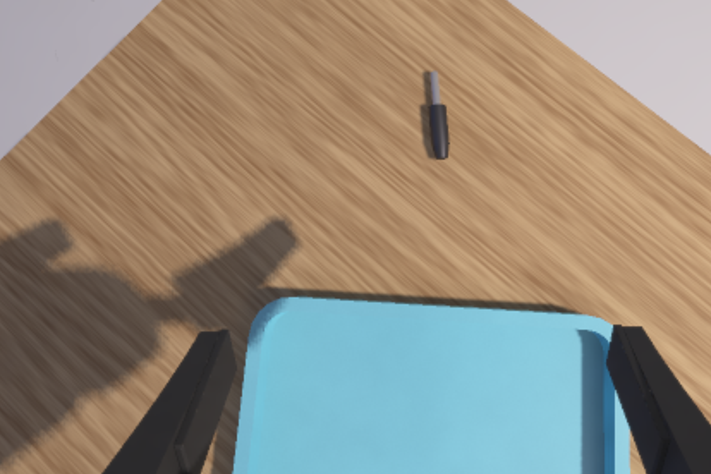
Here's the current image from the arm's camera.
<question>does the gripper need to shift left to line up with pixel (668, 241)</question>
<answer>No.</answer>
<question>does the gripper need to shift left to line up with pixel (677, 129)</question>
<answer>No.</answer>
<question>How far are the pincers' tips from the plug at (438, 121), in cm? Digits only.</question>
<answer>15.9</answer>
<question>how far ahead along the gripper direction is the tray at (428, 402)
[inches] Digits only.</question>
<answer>3.2</answer>
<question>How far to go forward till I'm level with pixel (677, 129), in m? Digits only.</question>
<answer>0.162</answer>
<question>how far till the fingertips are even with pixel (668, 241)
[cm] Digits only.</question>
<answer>12.7</answer>
